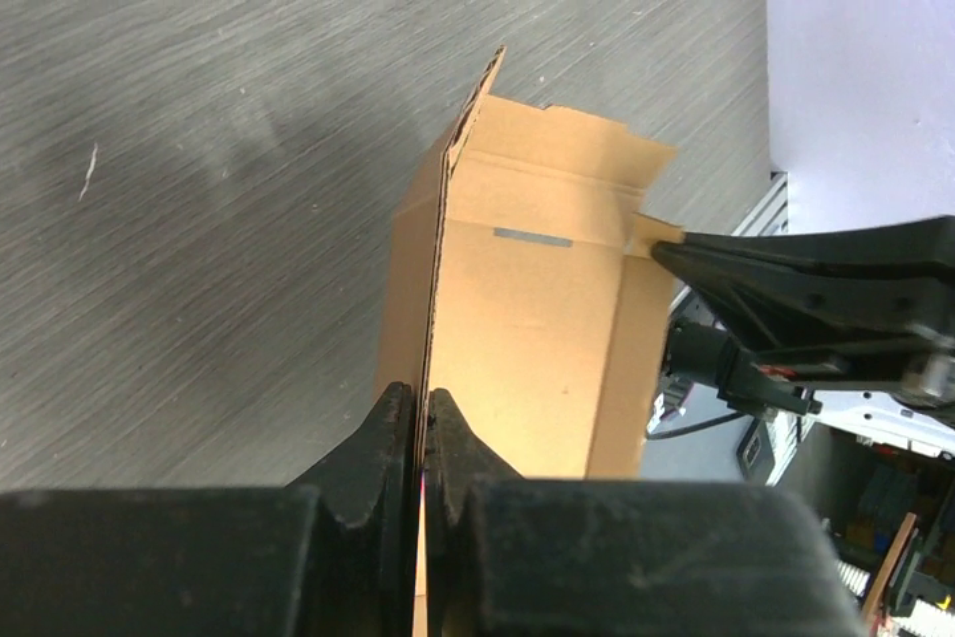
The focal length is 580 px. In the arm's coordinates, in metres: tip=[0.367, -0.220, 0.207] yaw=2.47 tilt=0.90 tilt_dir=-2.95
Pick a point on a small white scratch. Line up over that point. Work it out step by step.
Small white scratch: at (89, 185)
Where the gripper would land: (182, 291)
Gap right in the picture ≈ -0.037 m
Gap up in the picture ≈ 0.053 m
Picture right, in the arm's axes = (cos(yaw), sin(yaw)) = (cos(2.47), sin(2.47)) = (-0.783, 0.622)
Picture up, in the arm's axes = (-sin(yaw), cos(yaw)) = (-0.622, -0.783)
Move = gap right * picture right + gap up * picture up = -0.037 * (-0.783, 0.622) + 0.053 * (-0.622, -0.783) = (-0.004, -0.065) m
New position = tip + move = (0.367, -0.220) + (-0.004, -0.065) = (0.363, -0.285) m
Distance to move = sqrt((-0.004)^2 + (-0.065)^2) = 0.065 m
Lined up to begin with (within 0.02 m)? 0.065 >= 0.02, so no
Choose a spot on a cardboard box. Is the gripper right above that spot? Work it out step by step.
Cardboard box: at (529, 288)
Where the gripper would land: (182, 291)
Gap right in the picture ≈ 0.143 m
Gap up in the picture ≈ 0.000 m
Picture right, in the arm's axes = (cos(yaw), sin(yaw)) = (cos(2.47), sin(2.47)) = (-0.783, 0.622)
Picture up, in the arm's axes = (-sin(yaw), cos(yaw)) = (-0.622, -0.783)
Move = gap right * picture right + gap up * picture up = 0.143 * (-0.783, 0.622) + 0.000 * (-0.622, -0.783) = (-0.112, 0.089) m
New position = tip + move = (0.367, -0.220) + (-0.112, 0.089) = (0.255, -0.131) m
Distance to move = sqrt((-0.112)^2 + 0.089^2) = 0.143 m
Lined up (within 0.02 m)? 0.143 >= 0.02, so no
